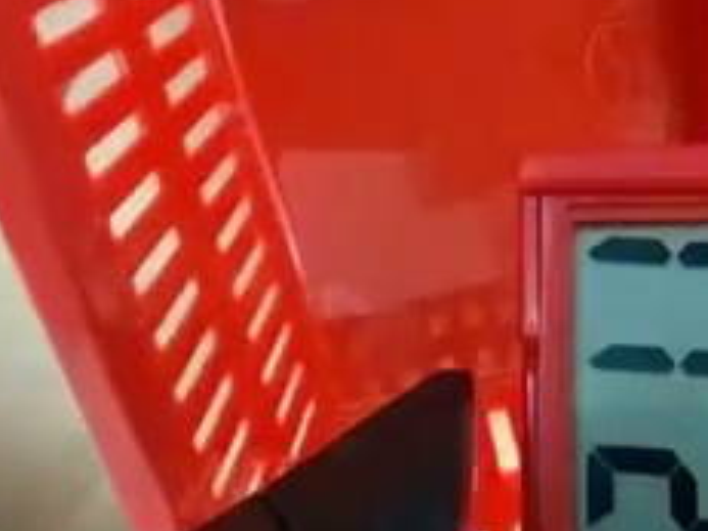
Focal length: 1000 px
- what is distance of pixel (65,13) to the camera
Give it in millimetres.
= 111
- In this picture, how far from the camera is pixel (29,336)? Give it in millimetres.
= 171
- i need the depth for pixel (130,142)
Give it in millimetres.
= 122
